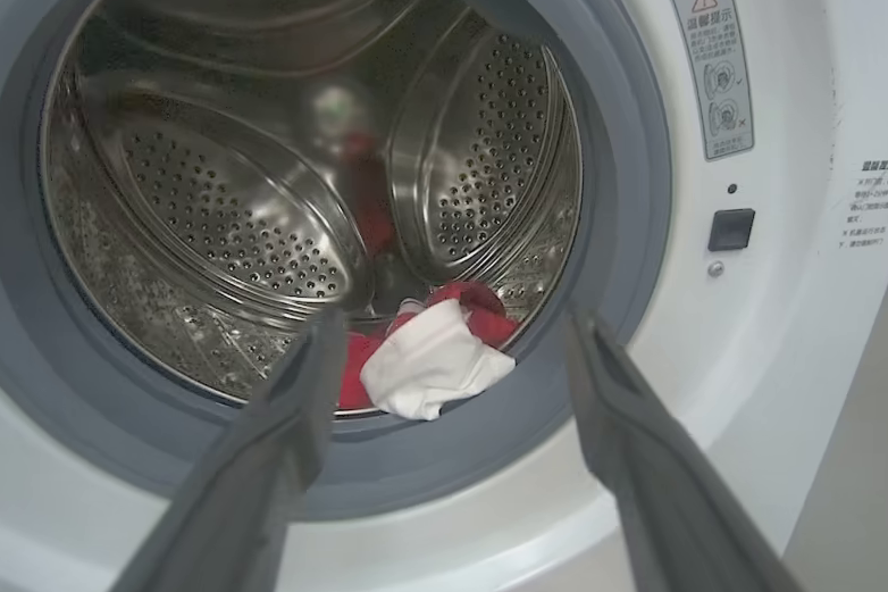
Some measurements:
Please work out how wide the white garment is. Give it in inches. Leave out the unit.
2.4
